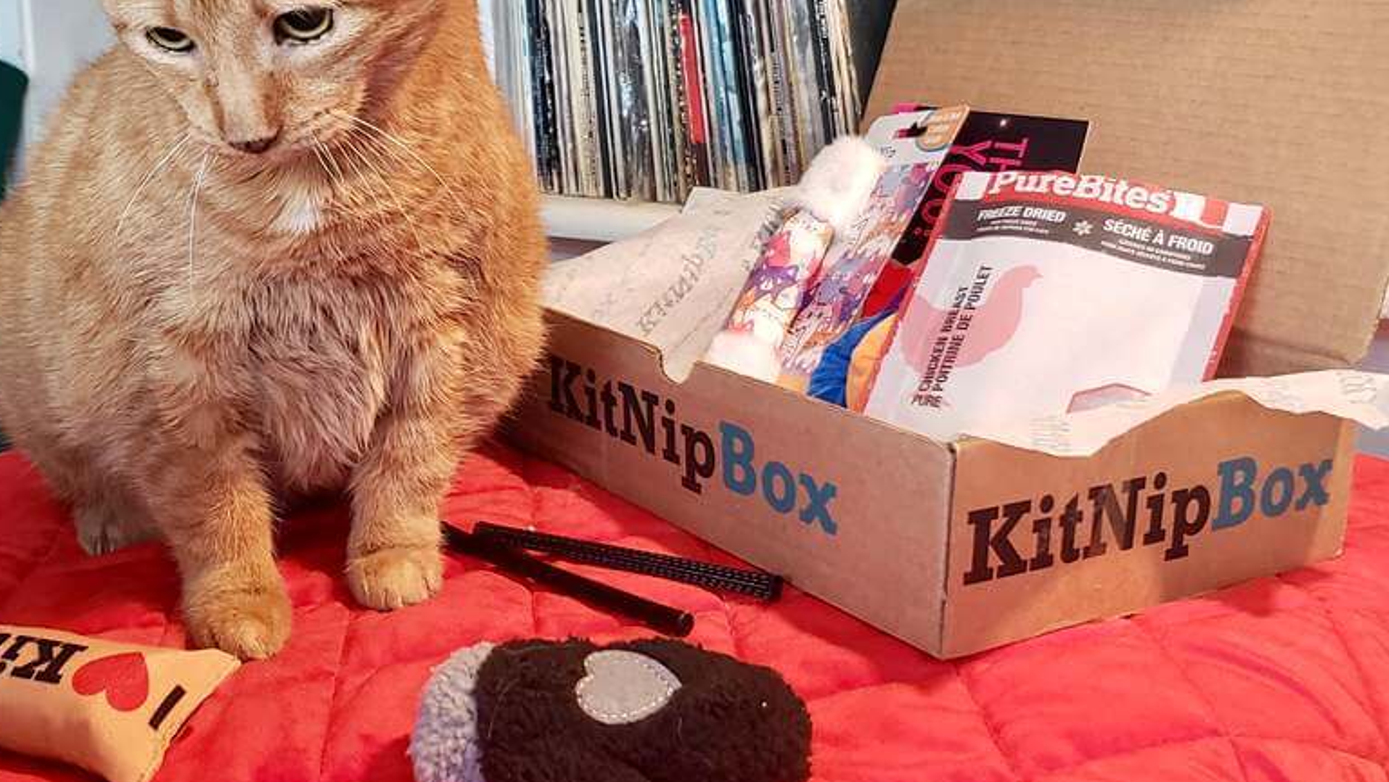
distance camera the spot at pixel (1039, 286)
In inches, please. 24.2 inches.
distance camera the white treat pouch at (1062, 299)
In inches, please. 24.1 inches.
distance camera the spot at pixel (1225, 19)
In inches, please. 25.8 inches.
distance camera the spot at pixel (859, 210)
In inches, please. 28.0 inches.
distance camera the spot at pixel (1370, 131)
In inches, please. 24.0 inches.
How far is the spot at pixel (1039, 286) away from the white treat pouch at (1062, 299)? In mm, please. 9 millimeters.
